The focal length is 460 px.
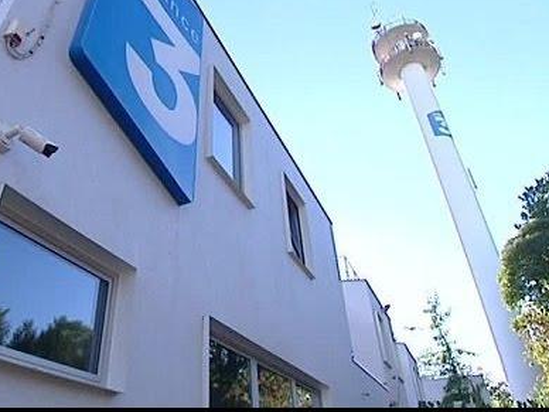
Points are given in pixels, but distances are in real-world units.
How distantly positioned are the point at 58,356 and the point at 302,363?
3.76 metres

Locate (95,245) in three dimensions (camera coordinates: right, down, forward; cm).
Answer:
(-105, 22, 277)

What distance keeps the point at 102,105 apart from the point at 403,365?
16.7 meters

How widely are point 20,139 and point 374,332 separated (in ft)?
40.0

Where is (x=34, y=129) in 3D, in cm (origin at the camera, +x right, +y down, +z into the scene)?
(-128, -41, 244)

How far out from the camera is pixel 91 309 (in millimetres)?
2847

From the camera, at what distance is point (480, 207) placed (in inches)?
742

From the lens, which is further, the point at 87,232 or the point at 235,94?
the point at 235,94

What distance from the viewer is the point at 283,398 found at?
17.5ft

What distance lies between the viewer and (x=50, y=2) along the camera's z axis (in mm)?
2818

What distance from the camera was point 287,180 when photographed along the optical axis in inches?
302

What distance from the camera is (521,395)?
14274 mm

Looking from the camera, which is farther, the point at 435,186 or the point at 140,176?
the point at 435,186

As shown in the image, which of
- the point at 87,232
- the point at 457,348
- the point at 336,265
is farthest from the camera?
the point at 457,348

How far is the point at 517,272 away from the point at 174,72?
9.65m

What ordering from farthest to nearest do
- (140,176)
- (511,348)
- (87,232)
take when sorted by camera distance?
(511,348)
(140,176)
(87,232)

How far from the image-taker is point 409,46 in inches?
927

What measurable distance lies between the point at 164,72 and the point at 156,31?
405 mm

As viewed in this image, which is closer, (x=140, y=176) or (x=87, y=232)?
(x=87, y=232)

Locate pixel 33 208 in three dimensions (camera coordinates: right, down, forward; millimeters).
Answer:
(-1235, 6, 2397)

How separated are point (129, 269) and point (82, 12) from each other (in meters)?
1.77

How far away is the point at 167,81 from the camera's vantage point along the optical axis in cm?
396

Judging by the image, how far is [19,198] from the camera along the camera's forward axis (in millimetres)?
2323
